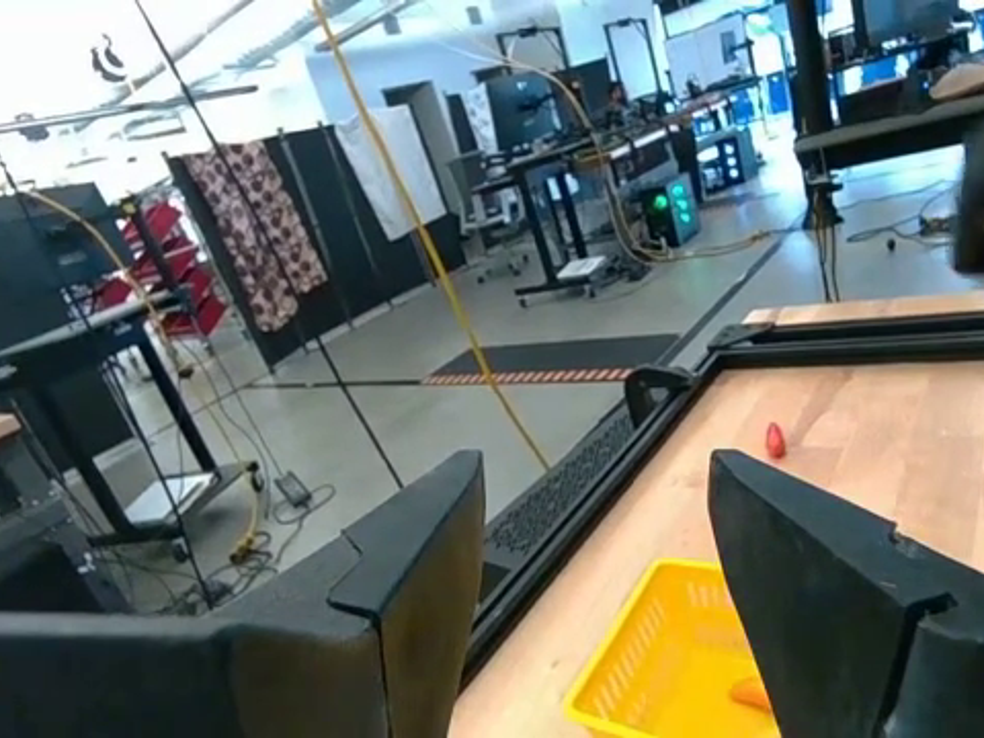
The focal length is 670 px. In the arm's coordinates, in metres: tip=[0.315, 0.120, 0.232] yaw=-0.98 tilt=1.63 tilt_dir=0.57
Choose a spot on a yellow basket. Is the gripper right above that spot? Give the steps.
Yellow basket: pixel (650, 689)
Spot straight below the gripper: below the picture
Gap right in the picture ≈ -0.014 m
Gap up in the picture ≈ 0.184 m
Picture right, in the arm's axes = (cos(yaw), sin(yaw)) = (cos(-0.98), sin(-0.98)) = (0.557, -0.830)
Picture up, in the arm's axes = (-sin(yaw), cos(yaw)) = (0.830, 0.557)
Move = gap right × picture right + gap up × picture up = -0.014 × (0.557, -0.830) + 0.184 × (0.830, 0.557) = (0.145, 0.114) m
New position = tip + move = (0.315, 0.120) + (0.145, 0.114) = (0.460, 0.234) m
Distance to move = √(0.145² + 0.114²) = 0.184 m
Lined up (within 0.02 m)? 0.184 ≥ 0.02, so no
